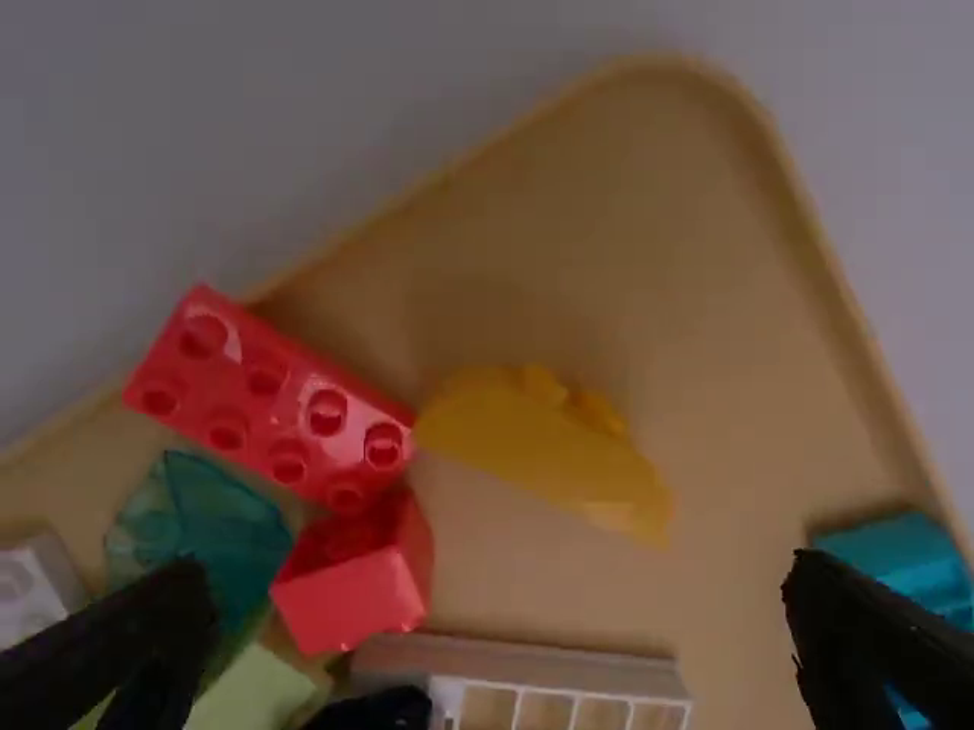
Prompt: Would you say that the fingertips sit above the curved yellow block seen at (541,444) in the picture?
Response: no

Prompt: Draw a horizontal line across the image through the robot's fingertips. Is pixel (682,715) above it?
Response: no

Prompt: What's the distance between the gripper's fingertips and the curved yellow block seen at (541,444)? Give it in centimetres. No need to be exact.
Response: 4 cm

